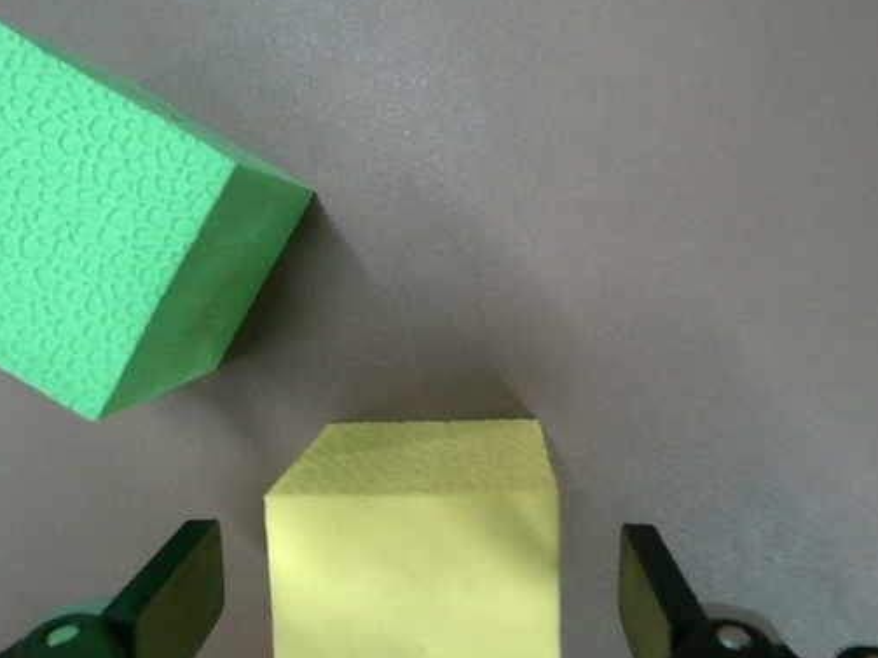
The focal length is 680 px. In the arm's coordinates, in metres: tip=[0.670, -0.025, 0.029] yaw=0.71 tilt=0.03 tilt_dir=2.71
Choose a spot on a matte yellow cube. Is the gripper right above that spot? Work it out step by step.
Matte yellow cube: pixel (418, 569)
Where the gripper would land: (420, 561)
Offset right in the picture ≈ 0.002 m
Offset up in the picture ≈ 0.010 m
Picture right, in the arm's axes = (cos(yaw), sin(yaw)) = (cos(0.71), sin(0.71)) = (0.758, 0.652)
Picture up, in the arm's axes = (-sin(yaw), cos(yaw)) = (-0.652, 0.758)
Move = offset right × picture right + offset up × picture up = 0.002 × (0.758, 0.652) + 0.010 × (-0.652, 0.758) = (-0.005, 0.009) m
Target = tip + move = (0.670, -0.025) + (-0.005, 0.009) = (0.665, -0.016) m
Distance to move = √((-0.005)² + 0.009²) = 0.010 m
Lined up (within 0.02 m)? 0.010 < 0.02, so yes
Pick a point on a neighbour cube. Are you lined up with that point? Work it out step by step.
Neighbour cube: pixel (75, 229)
Where the gripper would land: (420, 561)
Offset right in the picture ≈ -0.063 m
Offset up in the picture ≈ 0.080 m
Picture right, in the arm's axes = (cos(yaw), sin(yaw)) = (cos(0.71), sin(0.71)) = (0.758, 0.652)
Picture up, in the arm's axes = (-sin(yaw), cos(yaw)) = (-0.652, 0.758)
Move = offset right × picture right + offset up × picture up = -0.063 × (0.758, 0.652) + 0.080 × (-0.652, 0.758) = (-0.100, 0.020) m
Target = tip + move = (0.670, -0.025) + (-0.100, 0.020) = (0.570, -0.005) m
Distance to move = √((-0.100)² + 0.020²) = 0.102 m
Lined up (within 0.02 m)? 0.102 ≥ 0.02, so no
